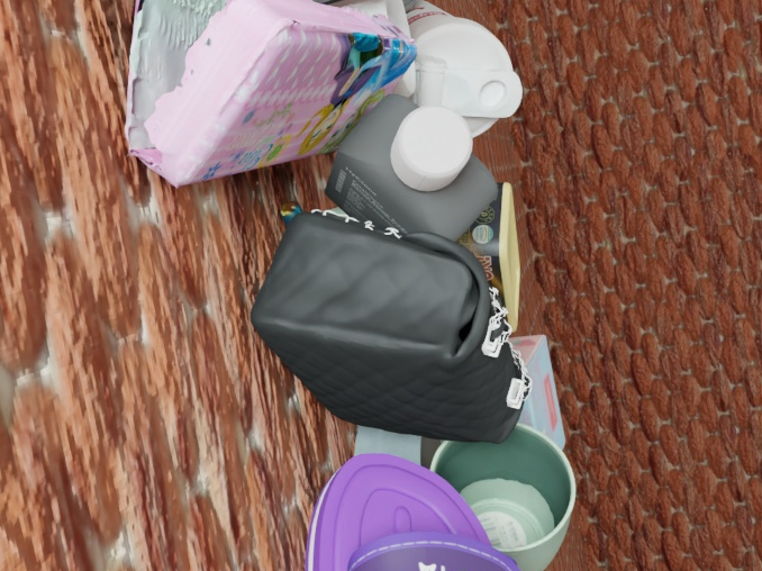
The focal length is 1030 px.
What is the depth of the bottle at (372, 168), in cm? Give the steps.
Endpoints: (351, 130), (467, 231)
True size ≈ 8.5 cm
Size in the image = √((467 - 351)² + (231 - 130)²) = 154 px
Distance = focal length × true size / size in the image = 1030 × 8.5 / 154 = 56.9 cm
